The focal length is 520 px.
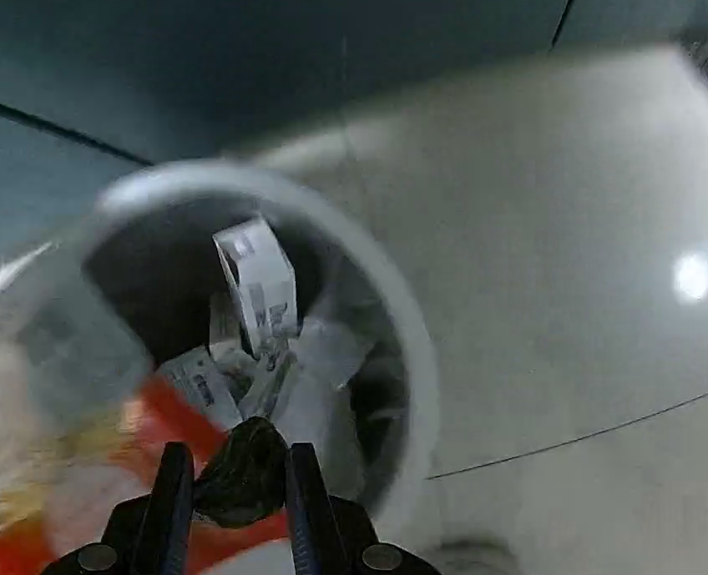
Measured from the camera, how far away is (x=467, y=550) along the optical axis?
43.9 cm

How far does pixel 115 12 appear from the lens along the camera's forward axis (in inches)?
6.89

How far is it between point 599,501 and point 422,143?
374 millimetres

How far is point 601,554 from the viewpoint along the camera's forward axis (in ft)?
1.395

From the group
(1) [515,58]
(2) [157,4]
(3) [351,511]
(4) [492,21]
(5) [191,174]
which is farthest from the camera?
(1) [515,58]

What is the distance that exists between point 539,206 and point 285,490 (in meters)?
0.390

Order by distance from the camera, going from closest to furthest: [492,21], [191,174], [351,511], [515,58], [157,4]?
[351,511] → [157,4] → [191,174] → [492,21] → [515,58]

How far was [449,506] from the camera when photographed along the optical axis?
44.5cm

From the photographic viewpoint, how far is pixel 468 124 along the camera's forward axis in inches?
17.47

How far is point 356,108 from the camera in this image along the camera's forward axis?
435 mm

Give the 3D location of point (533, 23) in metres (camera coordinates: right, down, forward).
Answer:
(0.142, -0.193, 0.329)

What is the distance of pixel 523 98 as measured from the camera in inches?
17.18

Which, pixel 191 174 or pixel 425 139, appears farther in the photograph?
pixel 425 139

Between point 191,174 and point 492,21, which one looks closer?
point 191,174

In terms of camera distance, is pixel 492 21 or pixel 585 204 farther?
pixel 585 204

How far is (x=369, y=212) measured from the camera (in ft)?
1.497

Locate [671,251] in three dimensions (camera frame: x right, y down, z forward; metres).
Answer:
(0.308, -0.039, 0.423)

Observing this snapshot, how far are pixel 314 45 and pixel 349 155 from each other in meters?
0.180

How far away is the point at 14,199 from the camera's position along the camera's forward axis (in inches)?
12.82

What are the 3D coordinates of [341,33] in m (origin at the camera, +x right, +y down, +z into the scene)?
(-0.001, -0.148, 0.276)

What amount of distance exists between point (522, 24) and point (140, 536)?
0.381m

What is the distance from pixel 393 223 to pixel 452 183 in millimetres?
65

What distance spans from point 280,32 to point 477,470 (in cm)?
38.8
